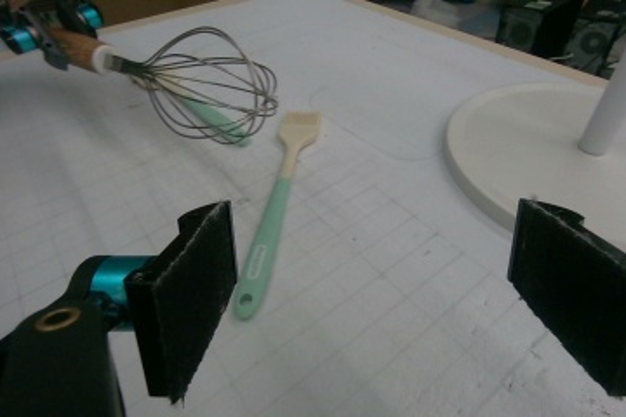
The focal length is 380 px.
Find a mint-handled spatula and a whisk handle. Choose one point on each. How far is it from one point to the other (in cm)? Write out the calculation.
Mint-handled spatula: at (296, 134), depth ≈ 30.5 cm
Whisk handle: at (86, 51), depth ≈ 25.2 cm
Gap in the image plane ≈ 14.4 cm
Depth gap = 30.5 - 25.2 = 5.3 cm
Total distance = √(gap in the image plane² + depth gap²) = √(14.4² + 5.3²) = 15.3 cm
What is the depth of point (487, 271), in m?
0.21
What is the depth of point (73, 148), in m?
0.31
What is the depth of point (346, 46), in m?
0.45
